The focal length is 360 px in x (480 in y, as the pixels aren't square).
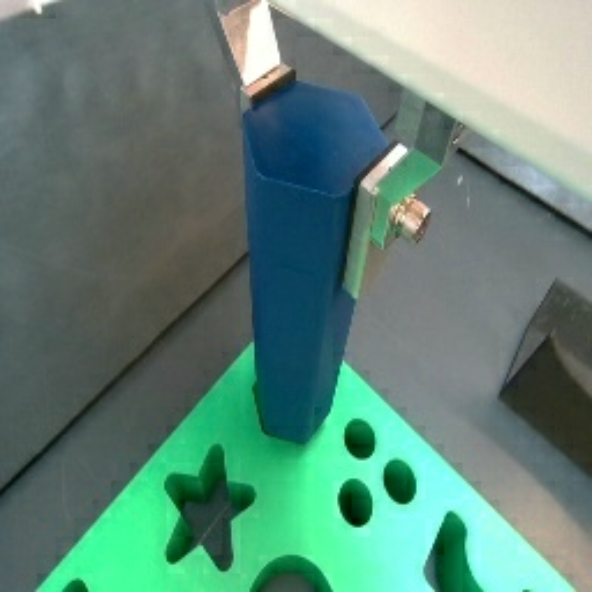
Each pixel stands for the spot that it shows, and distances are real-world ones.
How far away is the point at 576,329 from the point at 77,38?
472mm

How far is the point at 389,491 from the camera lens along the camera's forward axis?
0.861 feet

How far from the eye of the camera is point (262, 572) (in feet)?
0.694

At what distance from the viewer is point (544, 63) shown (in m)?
0.061

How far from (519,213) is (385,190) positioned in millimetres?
424

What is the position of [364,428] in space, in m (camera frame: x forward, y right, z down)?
(0.258, 0.054, 0.070)

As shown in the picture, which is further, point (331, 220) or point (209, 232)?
point (209, 232)

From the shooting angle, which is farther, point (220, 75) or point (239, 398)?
point (220, 75)

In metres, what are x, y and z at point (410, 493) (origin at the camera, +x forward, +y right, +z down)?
(0.243, 0.082, 0.099)

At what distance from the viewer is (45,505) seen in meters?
0.262

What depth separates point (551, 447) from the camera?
305 millimetres

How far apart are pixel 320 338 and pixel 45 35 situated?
10.77 inches

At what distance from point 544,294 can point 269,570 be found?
354 mm

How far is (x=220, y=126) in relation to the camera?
1.154 ft

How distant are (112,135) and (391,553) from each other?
1.009ft

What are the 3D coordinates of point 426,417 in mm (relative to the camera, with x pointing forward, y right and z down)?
(311, 119, 77)

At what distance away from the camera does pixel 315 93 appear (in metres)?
0.137

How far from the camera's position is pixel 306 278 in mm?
132

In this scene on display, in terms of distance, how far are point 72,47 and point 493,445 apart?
16.32 inches

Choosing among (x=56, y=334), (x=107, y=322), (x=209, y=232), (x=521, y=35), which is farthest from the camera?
(x=209, y=232)

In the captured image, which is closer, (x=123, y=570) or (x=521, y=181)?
(x=123, y=570)

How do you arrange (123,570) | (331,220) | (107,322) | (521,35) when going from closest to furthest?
1. (521,35)
2. (331,220)
3. (123,570)
4. (107,322)

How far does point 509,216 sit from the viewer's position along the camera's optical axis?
44.0 cm
